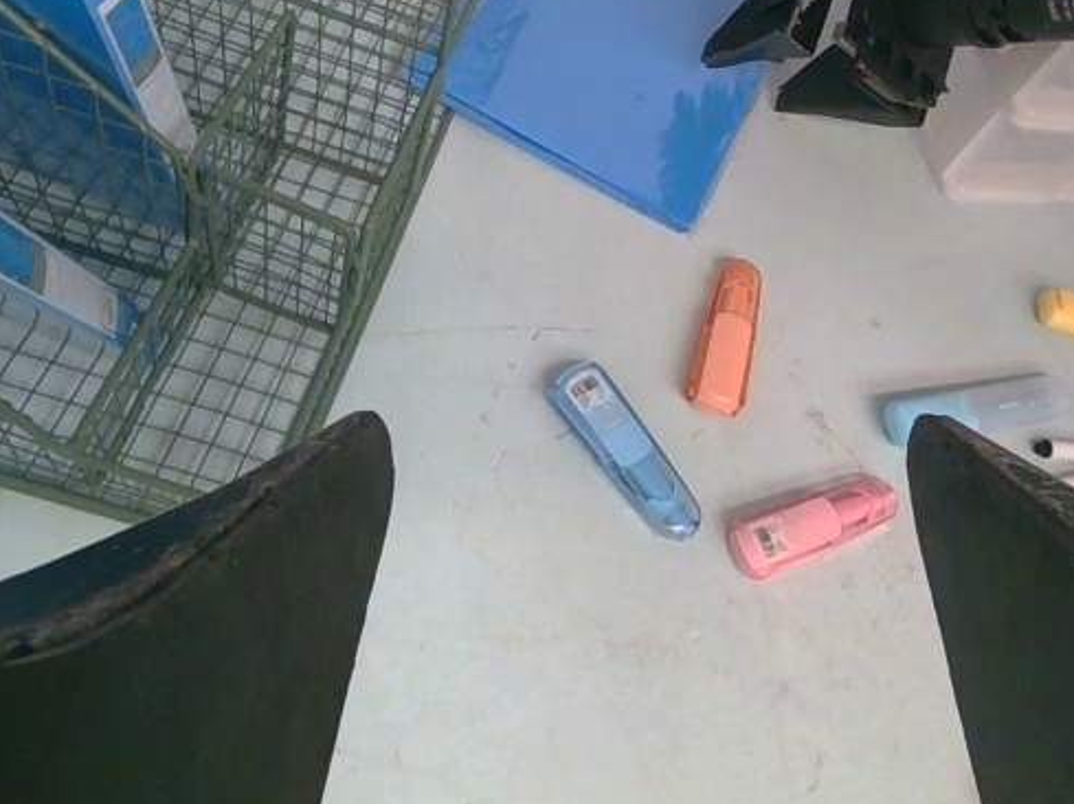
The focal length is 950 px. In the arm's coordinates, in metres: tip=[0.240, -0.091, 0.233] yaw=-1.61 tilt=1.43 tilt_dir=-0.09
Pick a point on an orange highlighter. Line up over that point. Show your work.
Orange highlighter: pixel (721, 354)
Where the gripper would land: (446, 695)
Gap right in the image ≈ 0.105 m
Gap up in the image ≈ 0.149 m
Image right, in the arm's axes = (cos(yaw), sin(yaw)) = (cos(-1.61), sin(-1.61)) = (-0.039, -0.999)
Image up, in the arm's axes = (-sin(yaw), cos(yaw)) = (0.999, -0.039)
Move = gap right × image right + gap up × image up = 0.105 × (-0.039, -0.999) + 0.149 × (0.999, -0.039) = (0.145, -0.111) m
Target = tip + move = (0.240, -0.091) + (0.145, -0.111) = (0.385, -0.202) m
Distance to move = √(0.145² + (-0.111)²) = 0.183 m
Lined up before moving (within 0.02 m)? 0.183 ≥ 0.02, so no
